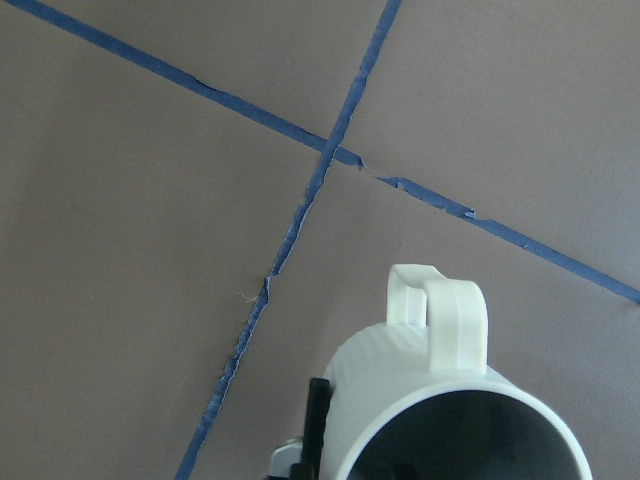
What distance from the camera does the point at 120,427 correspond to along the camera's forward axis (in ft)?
1.119

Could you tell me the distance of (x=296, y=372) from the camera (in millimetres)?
356

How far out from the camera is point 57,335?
330 mm

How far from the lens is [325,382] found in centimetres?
19.7

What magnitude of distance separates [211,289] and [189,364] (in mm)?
58

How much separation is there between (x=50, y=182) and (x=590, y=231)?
412 millimetres

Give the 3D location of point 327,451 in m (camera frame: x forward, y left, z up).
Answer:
(0.164, -0.002, -0.074)

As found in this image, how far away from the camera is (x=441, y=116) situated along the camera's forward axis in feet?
1.162

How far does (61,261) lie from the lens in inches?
12.85

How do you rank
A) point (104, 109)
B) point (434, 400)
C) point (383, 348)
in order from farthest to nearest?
point (104, 109) > point (434, 400) > point (383, 348)

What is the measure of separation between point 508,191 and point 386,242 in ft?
0.347

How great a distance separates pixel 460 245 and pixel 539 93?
0.134 meters

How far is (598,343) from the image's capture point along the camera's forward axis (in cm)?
38.8

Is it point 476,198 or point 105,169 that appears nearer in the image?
point 105,169

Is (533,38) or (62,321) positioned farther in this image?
(533,38)

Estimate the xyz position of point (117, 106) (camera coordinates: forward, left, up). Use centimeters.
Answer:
(32.3, 14.1, 9.5)

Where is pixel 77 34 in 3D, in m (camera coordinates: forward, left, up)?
(0.316, 0.166, 0.142)

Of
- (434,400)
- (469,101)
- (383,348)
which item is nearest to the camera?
(383,348)

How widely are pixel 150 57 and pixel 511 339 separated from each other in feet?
1.139

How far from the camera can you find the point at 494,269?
370mm

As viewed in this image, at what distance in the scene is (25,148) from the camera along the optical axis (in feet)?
1.041

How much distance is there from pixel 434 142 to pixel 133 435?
314 millimetres

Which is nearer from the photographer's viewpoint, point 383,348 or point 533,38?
point 383,348
